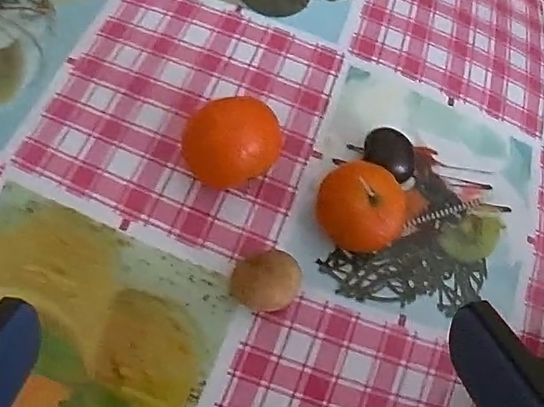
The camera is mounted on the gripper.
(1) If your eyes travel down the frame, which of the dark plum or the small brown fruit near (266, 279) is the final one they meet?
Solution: the small brown fruit
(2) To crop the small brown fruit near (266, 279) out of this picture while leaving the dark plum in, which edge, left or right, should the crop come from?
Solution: left
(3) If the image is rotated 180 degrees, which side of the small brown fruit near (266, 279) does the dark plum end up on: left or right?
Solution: left
